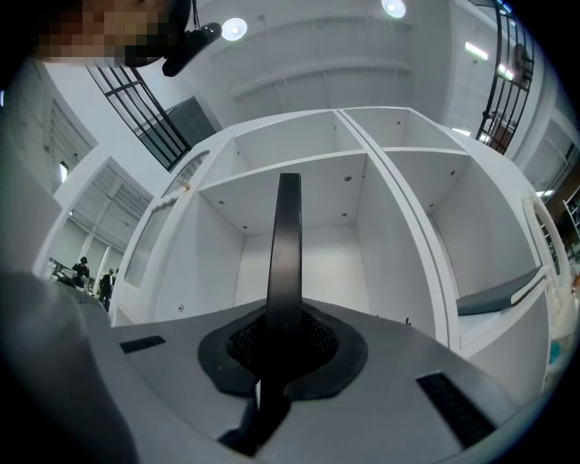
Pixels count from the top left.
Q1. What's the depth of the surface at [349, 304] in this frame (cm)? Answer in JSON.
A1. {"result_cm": 30.0}

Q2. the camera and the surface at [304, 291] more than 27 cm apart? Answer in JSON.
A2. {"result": true}

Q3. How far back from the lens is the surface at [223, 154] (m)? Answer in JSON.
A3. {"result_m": 0.413}

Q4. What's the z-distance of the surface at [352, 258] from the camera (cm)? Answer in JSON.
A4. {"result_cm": 35.9}

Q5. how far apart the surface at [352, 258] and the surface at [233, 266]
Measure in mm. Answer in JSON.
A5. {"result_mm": 364}

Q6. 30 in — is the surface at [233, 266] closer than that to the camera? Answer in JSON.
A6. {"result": true}

